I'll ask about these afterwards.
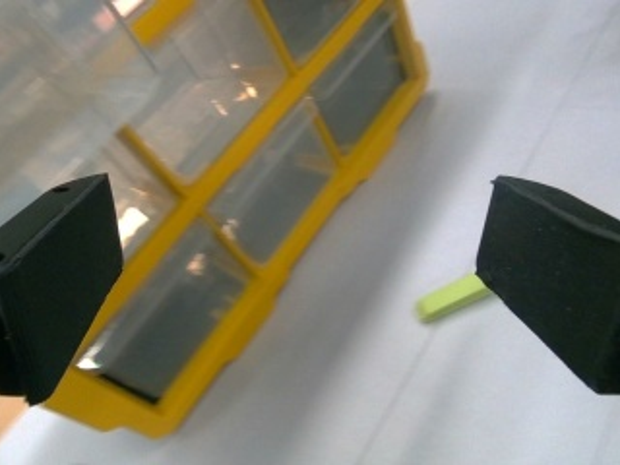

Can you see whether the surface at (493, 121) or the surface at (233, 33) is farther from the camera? As for the surface at (493, 121) and the surface at (233, 33), the farther away is the surface at (493, 121).
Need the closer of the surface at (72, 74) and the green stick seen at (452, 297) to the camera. Comparing the surface at (72, 74) with the green stick seen at (452, 297), the nearer to the camera is the surface at (72, 74).
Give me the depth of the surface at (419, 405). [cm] The depth of the surface at (419, 405) is 24.8 centimeters.
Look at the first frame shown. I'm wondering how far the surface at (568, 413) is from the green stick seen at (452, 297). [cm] The straight-line distance between the green stick seen at (452, 297) and the surface at (568, 413) is 8.1 centimeters.
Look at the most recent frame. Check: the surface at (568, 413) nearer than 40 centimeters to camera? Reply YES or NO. YES
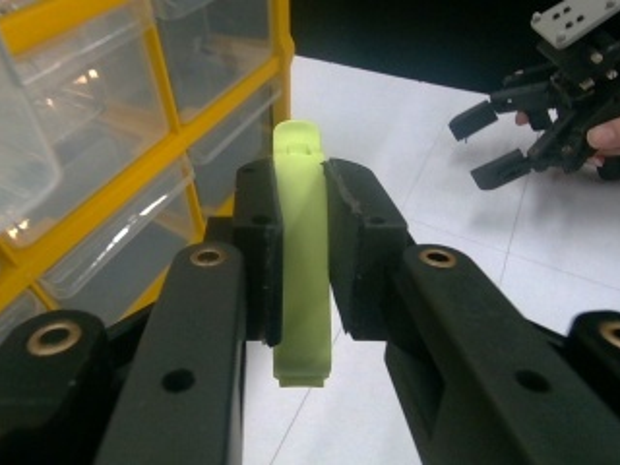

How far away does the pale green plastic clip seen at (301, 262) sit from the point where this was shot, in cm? Along the camera's viewing axis, the pale green plastic clip seen at (301, 262) is 10.7 centimeters out.
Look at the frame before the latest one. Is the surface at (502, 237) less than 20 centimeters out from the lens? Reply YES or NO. YES
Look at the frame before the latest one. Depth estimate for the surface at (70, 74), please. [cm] Looking through the camera, the surface at (70, 74) is about 19.7 centimeters away.
